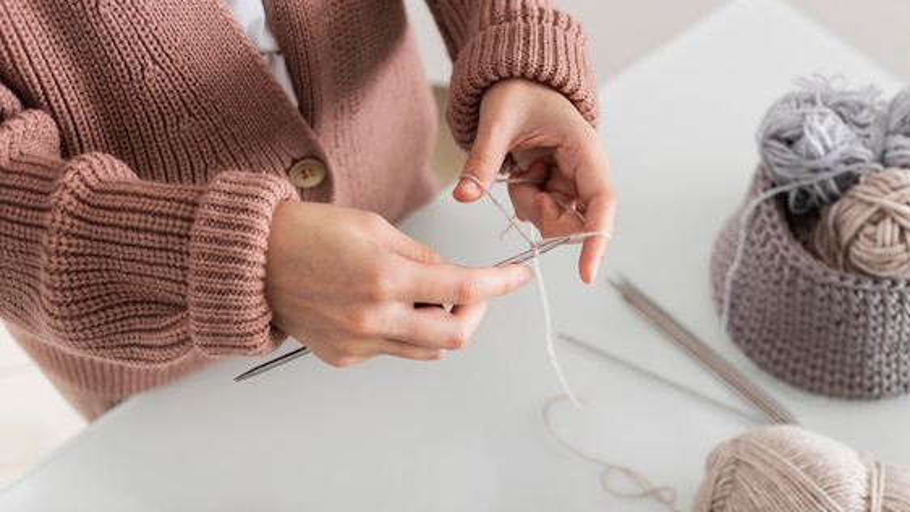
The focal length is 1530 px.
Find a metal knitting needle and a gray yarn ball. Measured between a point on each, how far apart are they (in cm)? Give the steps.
Metal knitting needle: pixel (305, 352), depth ≈ 79.8 cm
Gray yarn ball: pixel (820, 141), depth ≈ 84.3 cm
Difference in the image plane ≈ 30.1 cm
Depth difference = 84.3 - 79.8 = 4.5 cm
Total distance = sqrt(difference in the image plane^2 + depth difference^2) = sqrt(30.1^2 + 4.5^2) = 30.4 cm
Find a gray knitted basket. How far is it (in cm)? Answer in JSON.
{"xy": [850, 308], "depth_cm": 84.6}
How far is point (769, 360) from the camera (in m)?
0.904
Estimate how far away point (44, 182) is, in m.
0.747
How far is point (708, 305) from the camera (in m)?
0.946
